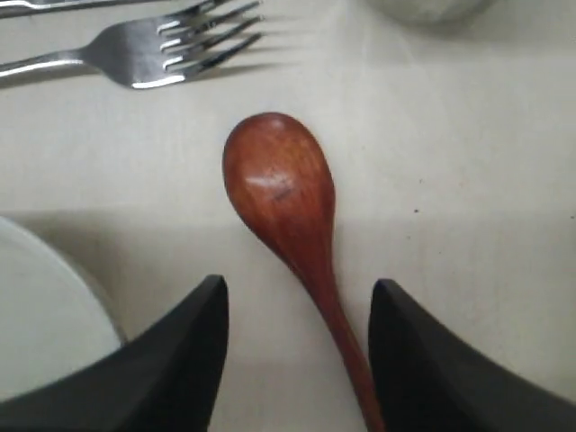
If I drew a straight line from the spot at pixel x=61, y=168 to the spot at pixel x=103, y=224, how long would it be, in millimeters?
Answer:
27 mm
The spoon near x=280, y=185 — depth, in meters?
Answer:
0.154 m
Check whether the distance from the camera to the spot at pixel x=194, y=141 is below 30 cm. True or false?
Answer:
True
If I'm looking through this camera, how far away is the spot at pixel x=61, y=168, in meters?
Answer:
0.172 m
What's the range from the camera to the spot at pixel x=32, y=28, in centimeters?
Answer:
17.1 cm
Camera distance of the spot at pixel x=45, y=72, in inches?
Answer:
6.7 in
